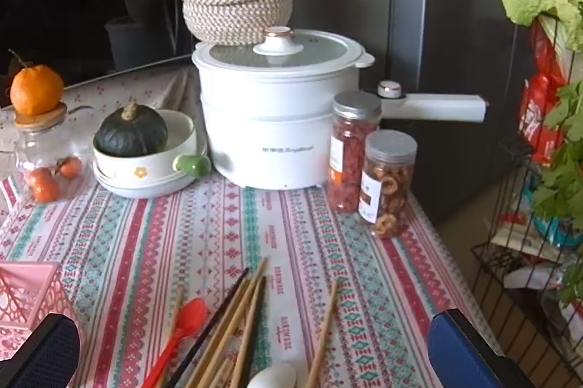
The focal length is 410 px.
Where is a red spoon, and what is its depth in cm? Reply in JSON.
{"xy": [191, 318], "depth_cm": 39.8}
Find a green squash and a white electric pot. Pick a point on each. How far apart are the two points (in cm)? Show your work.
Green squash: pixel (135, 130), depth ≈ 54.8 cm
White electric pot: pixel (268, 95), depth ≈ 48.5 cm
Difference across the image ≈ 18.4 cm
Depth difference = 54.8 - 48.5 = 6.3 cm
Total distance = √(difference across the image² + depth difference²) = √(18.4² + 6.3²) = 19.4 cm
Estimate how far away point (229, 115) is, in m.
0.524
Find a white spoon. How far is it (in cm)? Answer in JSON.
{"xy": [271, 386], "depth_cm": 32.3}
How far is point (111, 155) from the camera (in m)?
0.548
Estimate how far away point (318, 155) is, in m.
0.541
